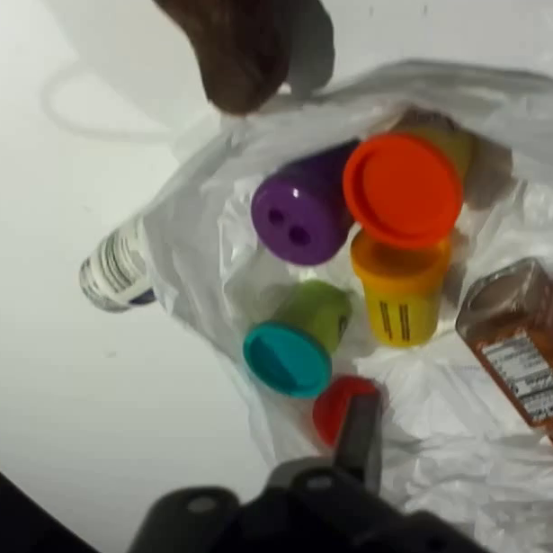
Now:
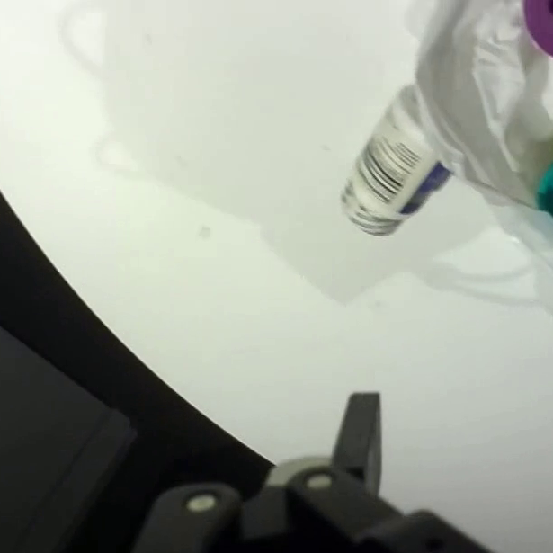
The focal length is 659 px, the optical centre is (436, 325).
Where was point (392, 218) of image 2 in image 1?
[120, 303]
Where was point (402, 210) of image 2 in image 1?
[130, 301]
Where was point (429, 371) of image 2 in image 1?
[151, 427]
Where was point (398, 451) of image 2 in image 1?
[109, 484]
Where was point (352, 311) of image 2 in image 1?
[87, 351]
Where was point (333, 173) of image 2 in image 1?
[88, 230]
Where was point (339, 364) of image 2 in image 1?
[64, 391]
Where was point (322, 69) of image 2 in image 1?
[96, 146]
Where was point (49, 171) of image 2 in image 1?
out of view
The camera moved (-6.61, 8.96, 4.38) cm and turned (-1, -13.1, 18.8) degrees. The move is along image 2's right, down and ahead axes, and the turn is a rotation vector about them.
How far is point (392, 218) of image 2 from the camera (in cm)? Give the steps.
Same point in image 1: (120, 303)
Lens distortion: small
With the camera's turn undone = (120, 303) rotated by (1, 13.1, -18.8) degrees = (294, 366)
Parallax in y = 366 - 218 = 148 px
Pixels from centre = 366 - 325 = 41 px
Depth = (focal length × move down - pixels from centre × move ahead) / parallax = (659 × 8.96 - 41 × 4.38) / 148 = (5904.64 - 179.58) / 148 = 5725.06 / 148 = 38.7 cm
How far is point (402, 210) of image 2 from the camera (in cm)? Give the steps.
Same point in image 1: (130, 301)
Lens distortion: small
With the camera's turn undone = (130, 301) rotated by (1, 13.1, -18.8) degrees = (302, 361)
Parallax in y = 361 - 210 = 151 px
Pixels from centre = 361 - 325 = 36 px
Depth = (focal length × move down - pixels from centre × move ahead) / parallax = (659 × 8.96 - 36 × 4.38) / 151 = (5904.64 - 157.68) / 151 = 5746.96 / 151 = 38.1 cm
